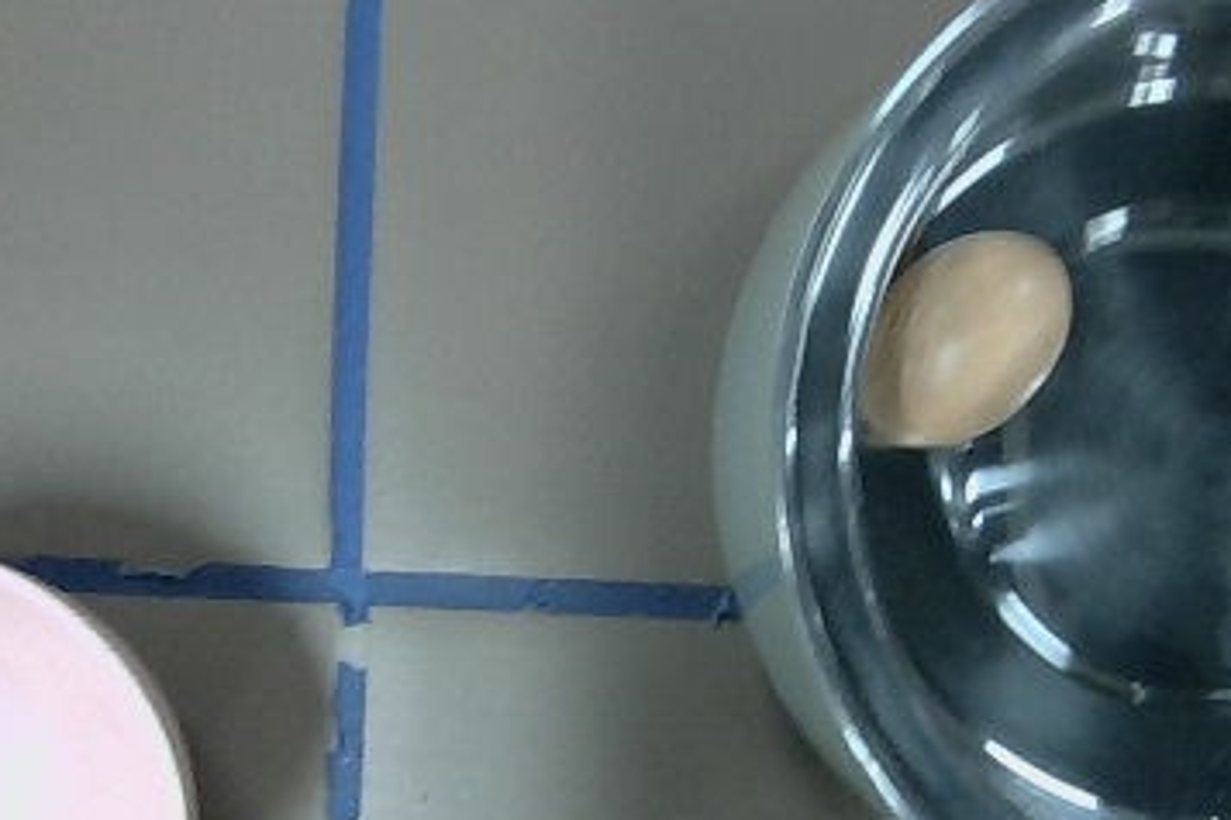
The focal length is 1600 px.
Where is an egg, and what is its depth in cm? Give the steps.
Pixel: (974, 322)
Endpoints: (965, 236), (965, 439)
Apparent size = 439 − 236 = 203 px
True size ≈ 5.0 cm
Depth = focal length × true size / apparent size = 1600 × 5.0 / 203 = 39.4 cm
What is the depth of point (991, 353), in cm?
38.4
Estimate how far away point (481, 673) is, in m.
0.478
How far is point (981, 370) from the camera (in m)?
0.384
